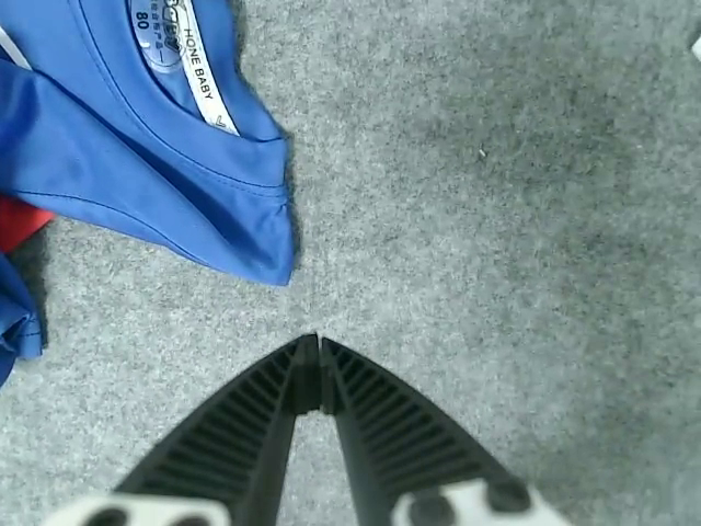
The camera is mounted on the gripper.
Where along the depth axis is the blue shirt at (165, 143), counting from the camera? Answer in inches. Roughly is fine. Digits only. 8
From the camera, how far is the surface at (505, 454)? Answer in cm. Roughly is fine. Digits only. 25
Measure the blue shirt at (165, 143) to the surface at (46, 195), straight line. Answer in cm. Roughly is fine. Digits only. 6
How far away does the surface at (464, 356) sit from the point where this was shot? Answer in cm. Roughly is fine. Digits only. 24
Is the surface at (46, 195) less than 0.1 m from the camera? No
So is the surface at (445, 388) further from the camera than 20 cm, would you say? Yes
